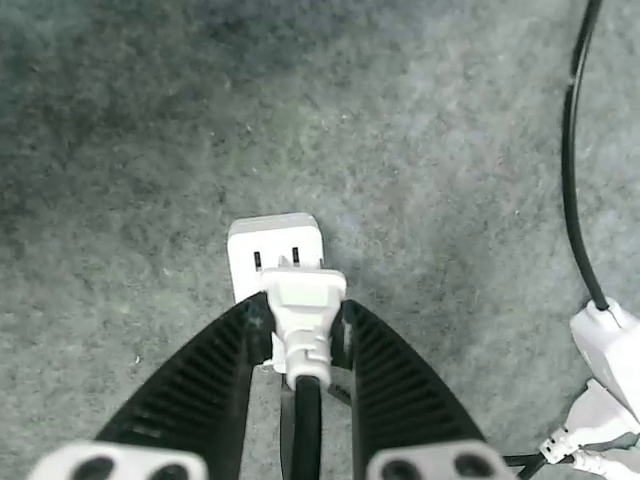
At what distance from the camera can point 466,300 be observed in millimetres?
178

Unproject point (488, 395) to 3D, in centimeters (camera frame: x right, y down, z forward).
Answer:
(6.8, 6.7, 19.5)

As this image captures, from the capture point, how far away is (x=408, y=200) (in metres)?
0.163

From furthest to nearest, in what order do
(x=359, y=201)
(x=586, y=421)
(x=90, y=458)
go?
(x=586, y=421), (x=359, y=201), (x=90, y=458)

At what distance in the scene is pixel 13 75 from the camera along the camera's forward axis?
0.133 m

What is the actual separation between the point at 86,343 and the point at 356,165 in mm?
115

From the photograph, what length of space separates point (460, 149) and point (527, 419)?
0.128m

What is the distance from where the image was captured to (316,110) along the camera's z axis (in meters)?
0.149

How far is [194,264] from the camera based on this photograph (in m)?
0.159

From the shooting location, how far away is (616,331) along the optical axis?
0.169 m

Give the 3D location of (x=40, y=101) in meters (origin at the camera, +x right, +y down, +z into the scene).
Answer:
(-0.087, -0.042, 0.136)

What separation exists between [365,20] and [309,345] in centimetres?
10.1

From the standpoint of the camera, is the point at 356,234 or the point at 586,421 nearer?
the point at 356,234

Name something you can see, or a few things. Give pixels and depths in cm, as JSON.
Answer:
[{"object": "plug", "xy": [302, 311], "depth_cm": 12.5}, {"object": "table", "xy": [121, 150], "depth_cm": 14.4}, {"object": "socket", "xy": [272, 251], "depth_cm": 14.4}]

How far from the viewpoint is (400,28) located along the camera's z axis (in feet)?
0.474

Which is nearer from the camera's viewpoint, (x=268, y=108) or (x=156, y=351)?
(x=268, y=108)

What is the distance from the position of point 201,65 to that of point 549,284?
152 mm

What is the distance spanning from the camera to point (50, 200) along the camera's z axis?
0.477 feet
